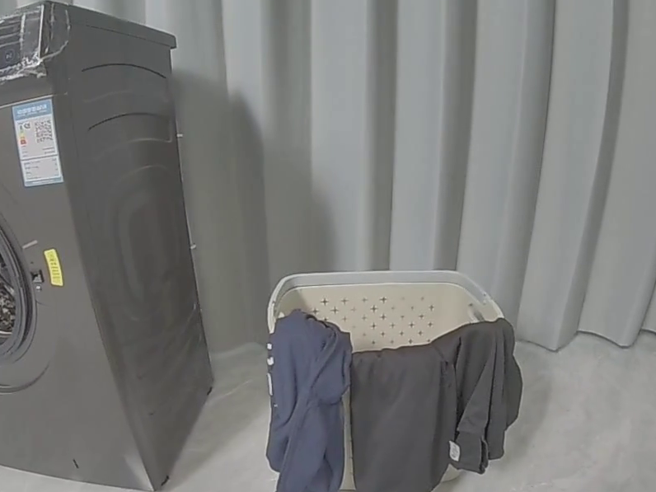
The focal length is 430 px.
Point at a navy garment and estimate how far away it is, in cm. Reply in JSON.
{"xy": [309, 353], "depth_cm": 59.9}
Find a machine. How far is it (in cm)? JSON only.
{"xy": [7, 159], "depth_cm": 48.0}
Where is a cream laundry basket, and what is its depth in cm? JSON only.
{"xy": [386, 309], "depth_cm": 88.6}
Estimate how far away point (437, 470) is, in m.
0.677
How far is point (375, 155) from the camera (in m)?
0.991
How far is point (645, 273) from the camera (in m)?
1.092
